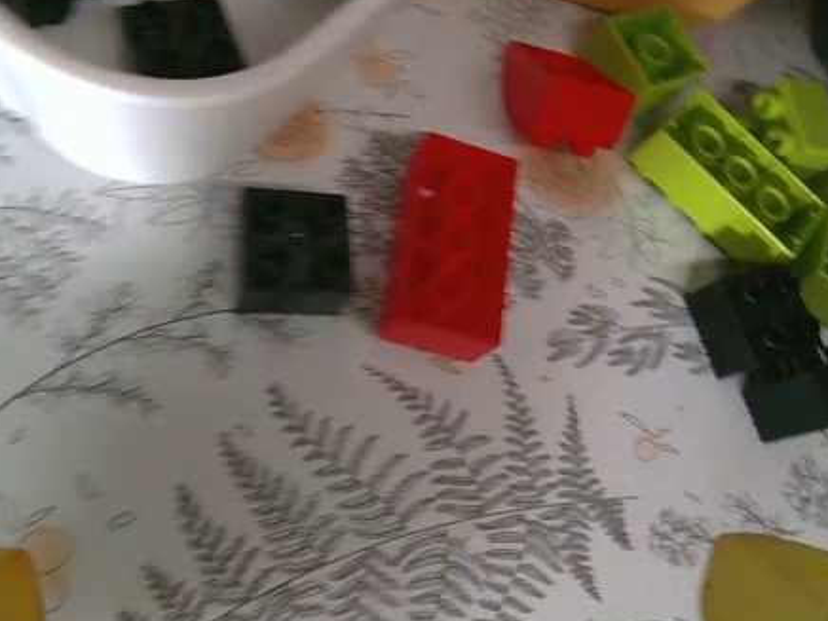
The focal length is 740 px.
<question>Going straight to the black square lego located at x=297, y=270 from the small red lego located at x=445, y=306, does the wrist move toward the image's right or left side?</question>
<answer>left</answer>
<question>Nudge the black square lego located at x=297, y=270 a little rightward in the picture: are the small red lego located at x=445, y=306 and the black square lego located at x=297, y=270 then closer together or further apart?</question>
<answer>closer together</answer>
